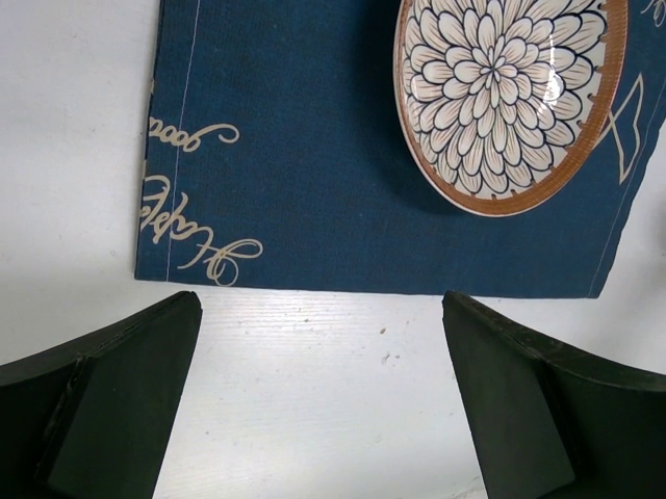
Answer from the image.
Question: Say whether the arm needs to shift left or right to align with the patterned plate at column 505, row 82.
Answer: right

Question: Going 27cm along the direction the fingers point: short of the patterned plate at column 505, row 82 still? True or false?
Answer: False.

